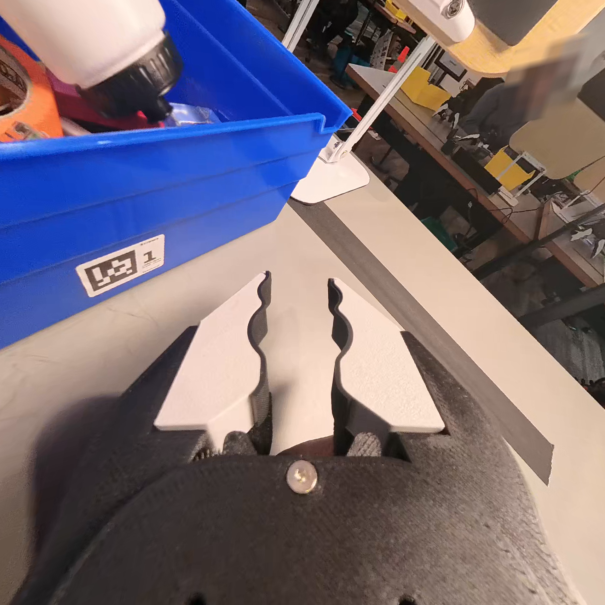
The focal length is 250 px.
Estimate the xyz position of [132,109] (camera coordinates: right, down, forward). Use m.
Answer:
(-0.083, -0.095, 0.124)

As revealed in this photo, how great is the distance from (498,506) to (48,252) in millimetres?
143

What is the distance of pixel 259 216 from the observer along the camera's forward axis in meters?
0.198

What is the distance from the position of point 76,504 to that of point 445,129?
74.05 inches

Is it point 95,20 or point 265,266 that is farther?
point 265,266

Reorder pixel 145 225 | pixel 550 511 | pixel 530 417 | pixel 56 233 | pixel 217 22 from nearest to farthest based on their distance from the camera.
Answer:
pixel 56 233
pixel 145 225
pixel 217 22
pixel 550 511
pixel 530 417

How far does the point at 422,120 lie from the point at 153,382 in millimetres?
1705

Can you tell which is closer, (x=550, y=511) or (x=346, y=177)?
(x=550, y=511)

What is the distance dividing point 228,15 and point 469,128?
1814 mm

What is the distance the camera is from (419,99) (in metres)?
1.434

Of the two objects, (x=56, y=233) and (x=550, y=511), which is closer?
(x=56, y=233)

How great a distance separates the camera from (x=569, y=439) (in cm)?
26.5

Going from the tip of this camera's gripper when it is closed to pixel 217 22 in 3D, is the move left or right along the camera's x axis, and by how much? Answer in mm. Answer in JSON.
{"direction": "left", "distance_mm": 58}

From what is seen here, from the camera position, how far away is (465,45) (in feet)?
0.692

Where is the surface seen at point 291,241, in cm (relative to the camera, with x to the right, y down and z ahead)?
(-1.0, -5.6, 23.1)

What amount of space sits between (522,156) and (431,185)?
0.388 m

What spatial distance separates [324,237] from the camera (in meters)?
0.254

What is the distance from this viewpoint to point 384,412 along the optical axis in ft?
0.219

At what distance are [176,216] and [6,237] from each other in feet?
0.194

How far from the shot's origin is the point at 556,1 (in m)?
0.178

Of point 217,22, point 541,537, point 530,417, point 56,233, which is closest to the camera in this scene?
point 541,537

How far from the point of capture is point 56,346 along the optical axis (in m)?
0.125

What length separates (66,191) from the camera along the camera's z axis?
0.243ft

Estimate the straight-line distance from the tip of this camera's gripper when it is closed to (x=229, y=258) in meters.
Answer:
0.071

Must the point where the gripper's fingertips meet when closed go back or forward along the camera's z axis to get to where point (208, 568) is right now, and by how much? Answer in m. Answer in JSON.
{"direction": "back", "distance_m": 0.113}

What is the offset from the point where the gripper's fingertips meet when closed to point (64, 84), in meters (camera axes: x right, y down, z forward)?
(-0.154, -0.127, 0.014)

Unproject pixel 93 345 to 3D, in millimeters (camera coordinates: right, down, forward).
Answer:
(-108, 22, 131)
